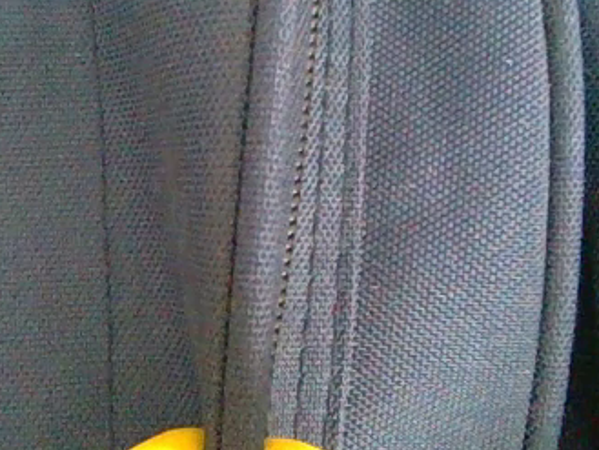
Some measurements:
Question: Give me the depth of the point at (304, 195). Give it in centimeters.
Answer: about 8.3 centimeters

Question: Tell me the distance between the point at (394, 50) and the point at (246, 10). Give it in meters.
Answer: about 0.026 meters

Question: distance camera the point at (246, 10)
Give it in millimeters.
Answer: about 81 millimeters

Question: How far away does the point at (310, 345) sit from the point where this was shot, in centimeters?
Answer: about 8.8 centimeters

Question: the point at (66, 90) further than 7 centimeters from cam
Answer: yes

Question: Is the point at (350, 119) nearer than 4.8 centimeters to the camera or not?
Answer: no

